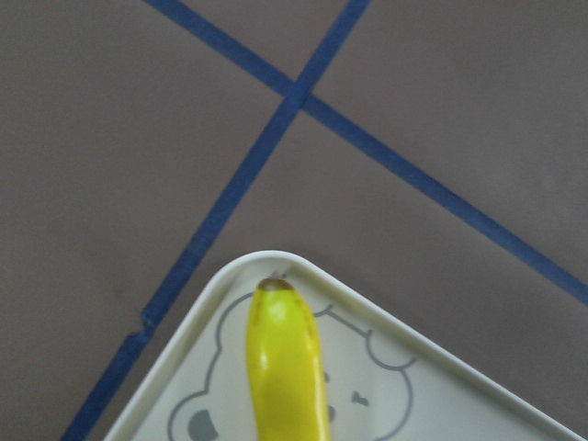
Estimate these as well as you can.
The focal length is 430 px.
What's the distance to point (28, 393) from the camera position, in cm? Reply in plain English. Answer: Point (28, 393) has a depth from the camera of 19.2 cm.
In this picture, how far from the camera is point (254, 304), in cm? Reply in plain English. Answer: In this image, the depth of point (254, 304) is roughly 19.4 cm.
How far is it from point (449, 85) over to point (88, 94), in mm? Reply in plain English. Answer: The estimated distance from point (88, 94) to point (449, 85) is 182 mm.
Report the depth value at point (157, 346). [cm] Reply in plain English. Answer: In camera coordinates, point (157, 346) has a depth of 20.2 cm.
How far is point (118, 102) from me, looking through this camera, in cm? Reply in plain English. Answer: In this image, the depth of point (118, 102) is roughly 20.1 cm.
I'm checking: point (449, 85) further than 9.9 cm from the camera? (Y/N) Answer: Y
